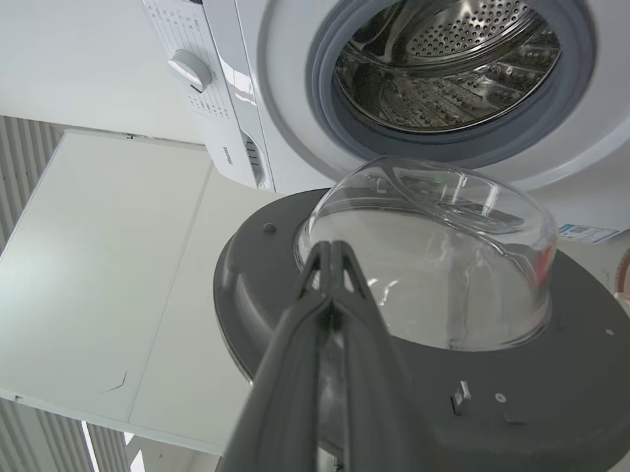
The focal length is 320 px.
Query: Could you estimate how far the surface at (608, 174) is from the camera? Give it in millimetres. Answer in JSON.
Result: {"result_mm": 463}
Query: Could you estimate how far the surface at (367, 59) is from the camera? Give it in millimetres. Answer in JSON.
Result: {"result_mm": 775}
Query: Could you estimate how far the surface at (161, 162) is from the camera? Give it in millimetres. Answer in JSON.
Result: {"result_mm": 1459}
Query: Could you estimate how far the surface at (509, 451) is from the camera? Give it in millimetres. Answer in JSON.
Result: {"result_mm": 198}
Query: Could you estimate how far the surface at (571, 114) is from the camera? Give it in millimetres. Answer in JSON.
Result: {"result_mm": 401}
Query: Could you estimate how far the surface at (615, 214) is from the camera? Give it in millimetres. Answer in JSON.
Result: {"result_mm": 558}
